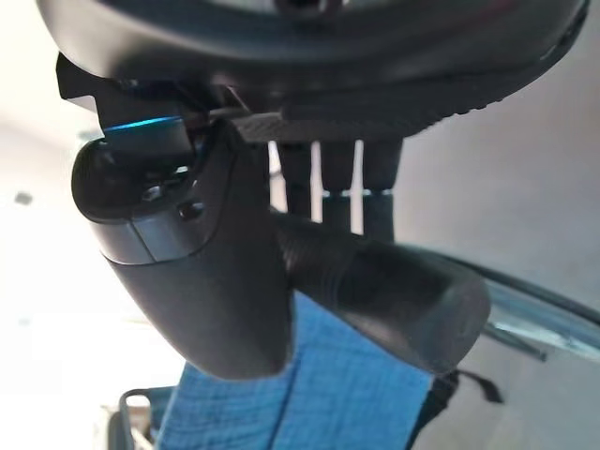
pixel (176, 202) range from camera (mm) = 53
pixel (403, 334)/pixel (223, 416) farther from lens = pixel (223, 416)
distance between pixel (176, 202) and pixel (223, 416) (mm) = 152
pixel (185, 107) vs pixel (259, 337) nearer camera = pixel (185, 107)
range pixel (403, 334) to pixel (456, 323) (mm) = 16
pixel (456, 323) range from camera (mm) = 76
